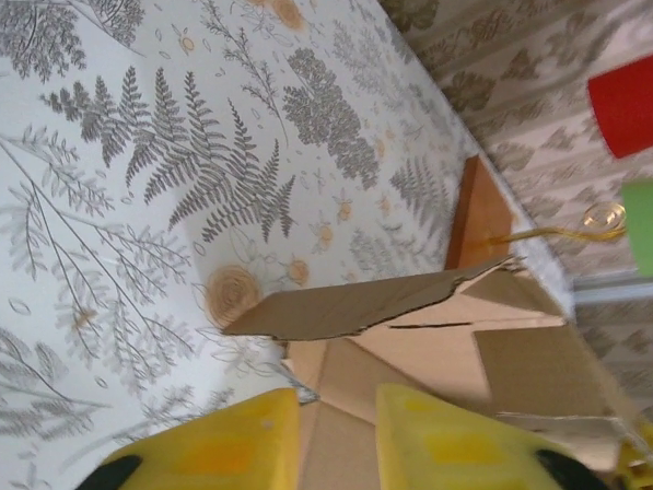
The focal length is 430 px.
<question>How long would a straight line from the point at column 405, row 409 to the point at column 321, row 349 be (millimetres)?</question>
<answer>~223 millimetres</answer>
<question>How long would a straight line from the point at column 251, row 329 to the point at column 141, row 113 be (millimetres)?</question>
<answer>~132 millimetres</answer>
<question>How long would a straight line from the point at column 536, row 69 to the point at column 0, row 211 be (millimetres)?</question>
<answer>~555 millimetres</answer>
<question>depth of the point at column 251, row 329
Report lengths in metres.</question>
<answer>It's roughly 0.228 metres from the lens.</answer>
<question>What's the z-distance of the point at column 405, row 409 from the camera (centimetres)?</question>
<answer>Roughly 7.7 centimetres from the viewpoint.</answer>
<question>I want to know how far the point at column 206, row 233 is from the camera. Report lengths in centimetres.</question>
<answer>It's roughly 24.8 centimetres from the lens.</answer>
